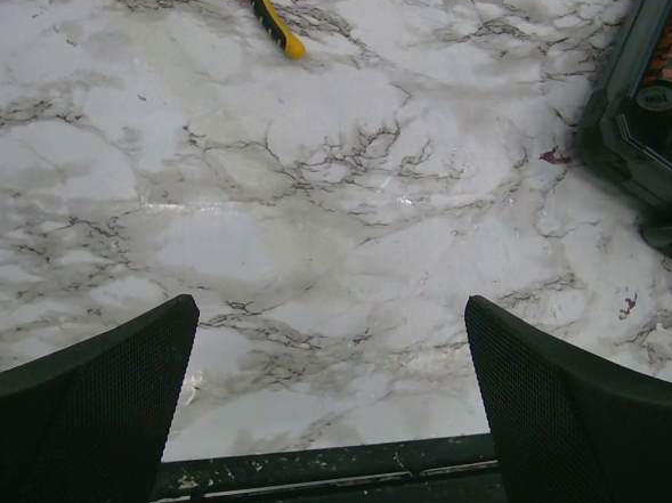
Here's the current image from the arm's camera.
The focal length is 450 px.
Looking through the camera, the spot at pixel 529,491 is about 9.9 centimeters away.
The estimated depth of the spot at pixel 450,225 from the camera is 32.6 centimeters.
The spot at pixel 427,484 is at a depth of 32.3 centimeters.
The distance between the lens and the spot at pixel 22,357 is 28.3 centimeters.
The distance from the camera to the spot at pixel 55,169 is 28.7 centimeters.
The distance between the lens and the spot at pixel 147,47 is 29.6 centimeters.
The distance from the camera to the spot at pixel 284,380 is 30.7 centimeters.
